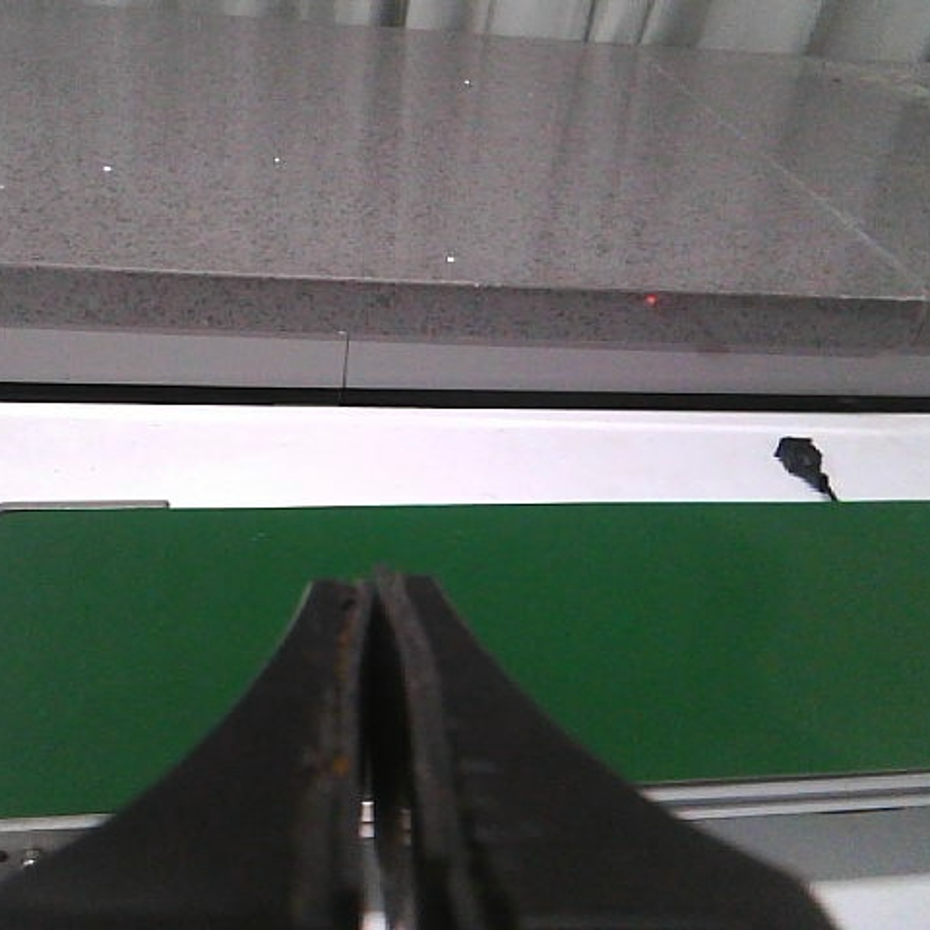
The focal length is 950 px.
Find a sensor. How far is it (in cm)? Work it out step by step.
Position in the image: (801, 458)
Endpoints: (782, 438), (828, 484)
Span in the image = sqrt((828 - 782)^2 + (484 - 438)^2) = 65 px
Actual span: about 4.0 cm
Distance from the camera = focal length * actual span / span in the image = 950 * 4.0 / 65 = 58.5 cm
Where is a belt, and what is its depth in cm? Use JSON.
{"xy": [326, 640], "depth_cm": 10.2}
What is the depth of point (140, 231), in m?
0.599
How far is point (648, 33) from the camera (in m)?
1.138
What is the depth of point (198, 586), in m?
0.396
